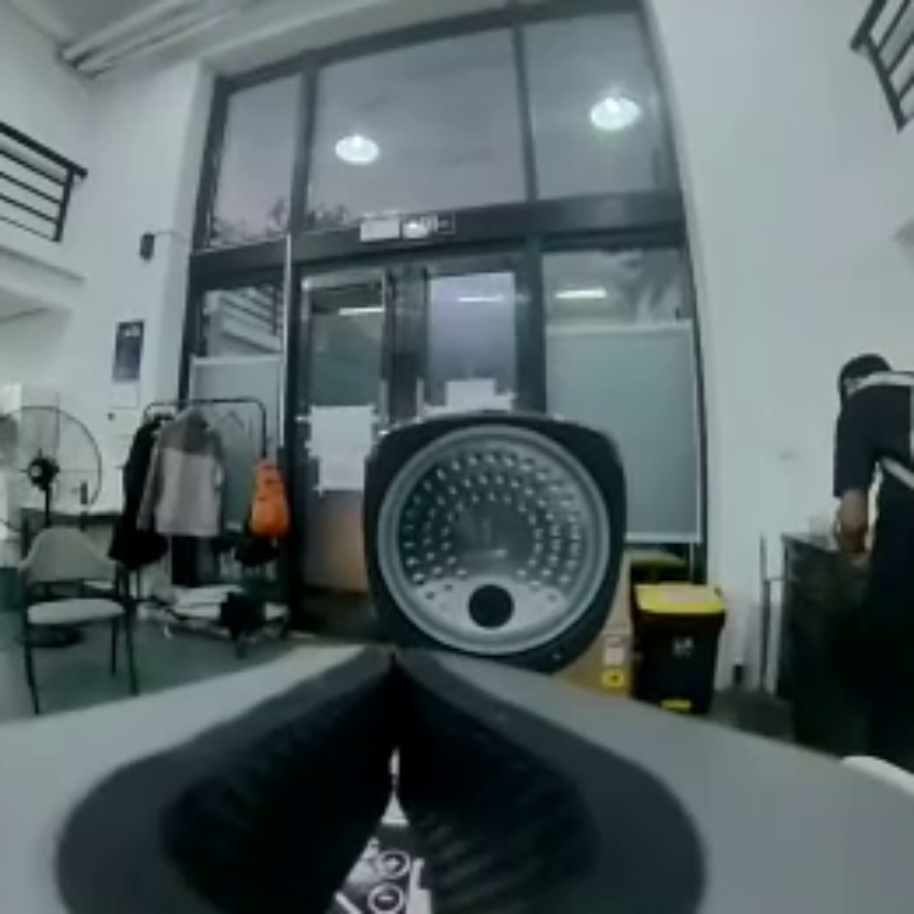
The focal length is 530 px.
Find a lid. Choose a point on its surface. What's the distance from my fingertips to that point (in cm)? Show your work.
Where the fingertips would meet: pixel (369, 641), depth: about 10.7 cm
Lid: pixel (495, 534), depth: about 51.2 cm
Ahead = object depth - fingertip depth = 51.2 - 10.7 = 40.5 cm
Right of the fingertips: about 10.0 cm
Down from the fingertips: about 8.7 cm
Distance = sqrt(ahead^2 + right^2 + down^2) = sqrt(40.5^2 + 10.0^2 + 8.7^2) = 42.6 cm
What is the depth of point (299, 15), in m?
3.56
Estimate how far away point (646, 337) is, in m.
2.87
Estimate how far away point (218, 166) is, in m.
4.01
